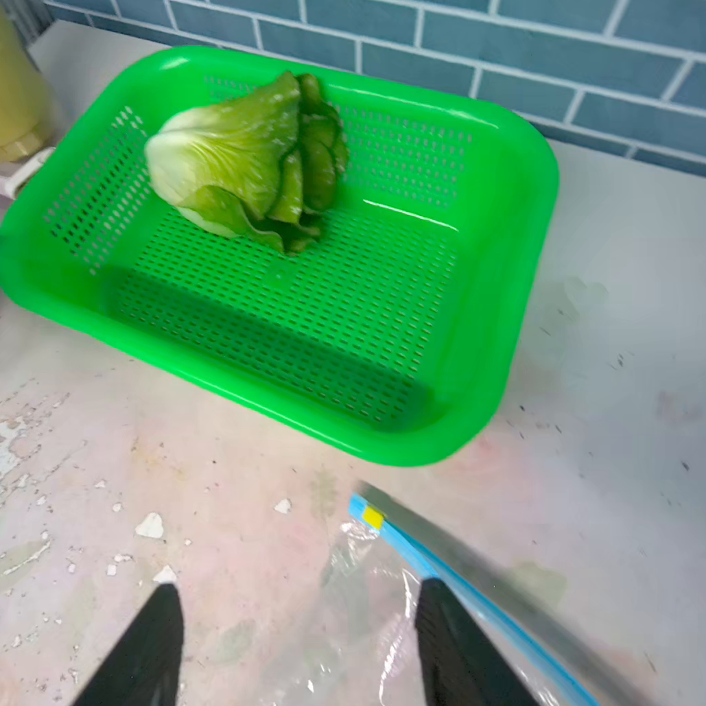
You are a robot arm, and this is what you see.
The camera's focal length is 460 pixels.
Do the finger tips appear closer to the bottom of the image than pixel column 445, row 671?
no
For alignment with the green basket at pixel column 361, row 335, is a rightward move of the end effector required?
yes
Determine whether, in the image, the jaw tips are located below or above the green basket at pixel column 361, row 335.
below
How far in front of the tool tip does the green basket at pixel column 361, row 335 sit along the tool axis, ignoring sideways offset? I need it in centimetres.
28.4
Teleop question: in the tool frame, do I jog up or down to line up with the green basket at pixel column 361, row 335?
down
